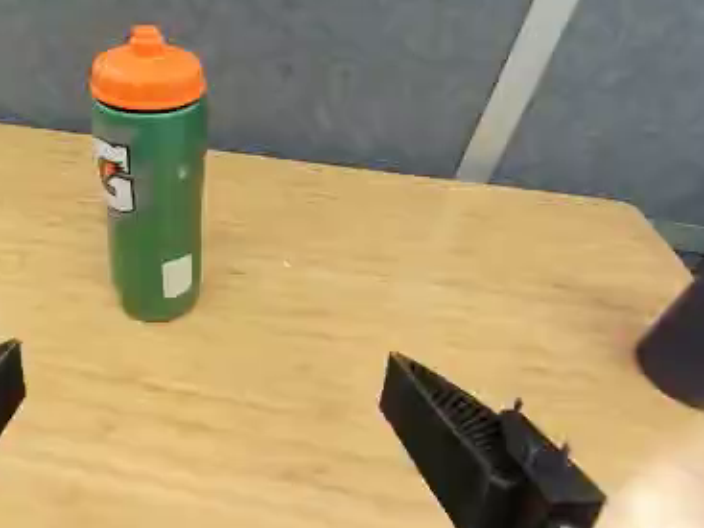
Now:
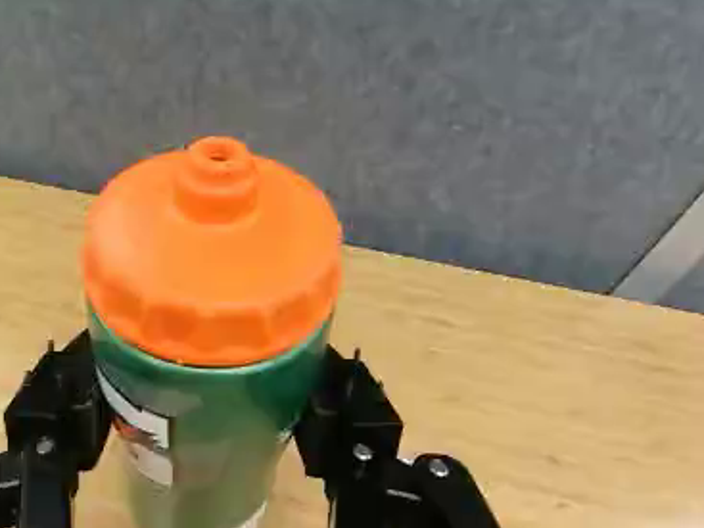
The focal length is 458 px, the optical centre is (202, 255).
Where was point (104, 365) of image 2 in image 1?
moved
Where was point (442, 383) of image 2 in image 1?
[316, 226]
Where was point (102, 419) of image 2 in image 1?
moved
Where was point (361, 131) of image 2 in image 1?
[259, 67]
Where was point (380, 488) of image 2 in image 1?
on the gripper
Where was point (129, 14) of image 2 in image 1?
out of view
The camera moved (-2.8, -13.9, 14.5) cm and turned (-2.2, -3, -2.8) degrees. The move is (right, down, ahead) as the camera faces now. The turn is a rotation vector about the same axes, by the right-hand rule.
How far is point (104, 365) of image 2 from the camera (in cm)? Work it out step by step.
In image 1: it moved, so can't triangulate
Depth: about 13.2 cm
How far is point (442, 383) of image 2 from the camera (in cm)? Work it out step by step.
In image 1: (316, 226)
Lens distortion: small
Corrected for the turn = (316, 226) rotated by (2.2, 3, 2.8) degrees = (344, 214)
Disparity in y = 214 - 383 = -169 px
Pixels from centre = 214 - 255 = -41 px
Depth = (focal length * move down - pixels from centre * move ahead) / disparity = (458 * (-13.9) - (-41) * 14.5) / (-169) = (-6366.2 - (-594.5)) / (-169) = -5771.7 / (-169) = 34.2 cm
